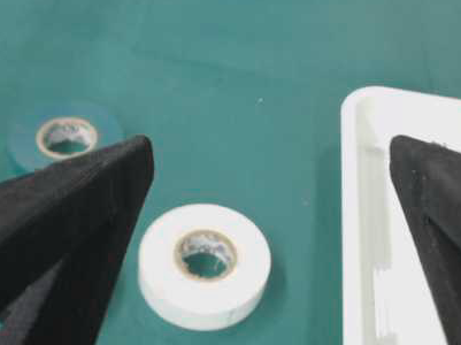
What is the depth value of the teal tape roll at (47, 135)? -> The teal tape roll at (47, 135) appears at a camera distance of 474 mm.
Width of the white roll at (196, 301) please. -> Measured across, the white roll at (196, 301) comes to 73 mm.
Please tell me whether the white roll at (196, 301) or the green cloth at (227, 46) is farther from the camera. -> Looking at the white roll at (196, 301) and the green cloth at (227, 46), the one further back is the green cloth.
